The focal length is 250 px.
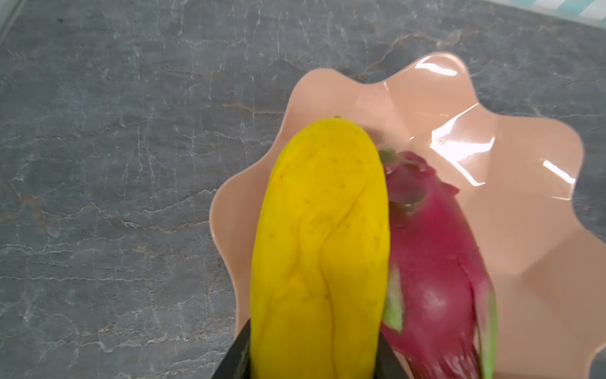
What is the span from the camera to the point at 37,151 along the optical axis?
0.210m

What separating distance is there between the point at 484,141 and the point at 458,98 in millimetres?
38

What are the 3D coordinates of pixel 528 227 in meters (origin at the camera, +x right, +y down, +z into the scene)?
(0.166, 0.026, 0.178)

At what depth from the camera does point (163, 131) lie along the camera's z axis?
22.0 cm

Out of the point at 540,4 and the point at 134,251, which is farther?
the point at 540,4

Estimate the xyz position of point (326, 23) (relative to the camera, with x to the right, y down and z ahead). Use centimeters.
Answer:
(2.5, -16.2, 25.8)

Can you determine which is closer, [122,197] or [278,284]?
[278,284]

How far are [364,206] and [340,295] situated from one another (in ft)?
0.079

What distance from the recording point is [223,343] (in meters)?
0.182

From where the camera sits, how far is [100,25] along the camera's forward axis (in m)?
0.243

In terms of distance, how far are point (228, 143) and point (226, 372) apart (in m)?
0.182

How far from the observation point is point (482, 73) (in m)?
0.254

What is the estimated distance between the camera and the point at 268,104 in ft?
0.761

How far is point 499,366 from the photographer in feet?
0.523

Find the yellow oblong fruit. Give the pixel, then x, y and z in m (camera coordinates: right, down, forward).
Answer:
[320,264], at (0.005, 0.019, 0.068)

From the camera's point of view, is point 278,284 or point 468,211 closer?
point 278,284

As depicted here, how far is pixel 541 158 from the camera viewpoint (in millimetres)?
171

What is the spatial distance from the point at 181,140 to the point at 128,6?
150mm
